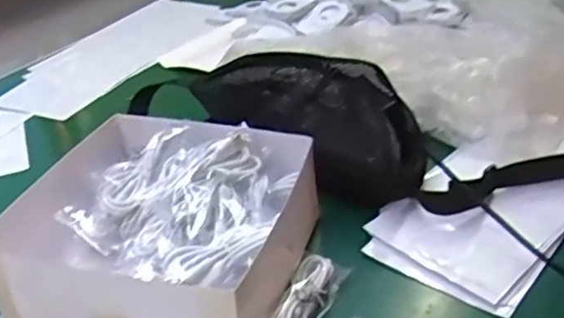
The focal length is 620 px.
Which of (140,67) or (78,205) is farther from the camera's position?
(140,67)

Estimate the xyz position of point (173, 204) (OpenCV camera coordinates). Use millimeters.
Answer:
(-86, 36, 497)

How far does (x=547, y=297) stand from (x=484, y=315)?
0.164 feet

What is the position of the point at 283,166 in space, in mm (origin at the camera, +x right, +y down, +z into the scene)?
(1, 6, 550)

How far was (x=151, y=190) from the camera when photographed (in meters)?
0.531

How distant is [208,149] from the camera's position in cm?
53.7

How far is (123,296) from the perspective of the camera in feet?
1.388

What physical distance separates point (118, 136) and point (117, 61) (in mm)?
352

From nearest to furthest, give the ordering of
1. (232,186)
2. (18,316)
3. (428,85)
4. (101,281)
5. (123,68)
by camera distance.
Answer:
(101,281) < (18,316) < (232,186) < (428,85) < (123,68)

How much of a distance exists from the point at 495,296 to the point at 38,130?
582 millimetres

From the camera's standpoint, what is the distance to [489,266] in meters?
0.518

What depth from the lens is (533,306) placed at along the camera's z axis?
480 millimetres

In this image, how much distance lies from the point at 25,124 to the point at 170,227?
0.387 m

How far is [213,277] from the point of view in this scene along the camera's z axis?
46.4cm

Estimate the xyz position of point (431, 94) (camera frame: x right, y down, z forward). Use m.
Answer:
(0.171, -0.074, 0.701)

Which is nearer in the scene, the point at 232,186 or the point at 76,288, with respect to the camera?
the point at 76,288

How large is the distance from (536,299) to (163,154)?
1.115 ft

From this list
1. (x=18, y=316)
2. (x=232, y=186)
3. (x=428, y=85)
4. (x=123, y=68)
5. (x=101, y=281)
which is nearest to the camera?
(x=101, y=281)

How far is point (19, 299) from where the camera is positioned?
1.506ft

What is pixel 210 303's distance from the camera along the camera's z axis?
409 mm

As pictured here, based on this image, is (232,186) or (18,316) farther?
(232,186)

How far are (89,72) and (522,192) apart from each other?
2.018 feet

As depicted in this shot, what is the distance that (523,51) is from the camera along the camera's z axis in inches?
28.38
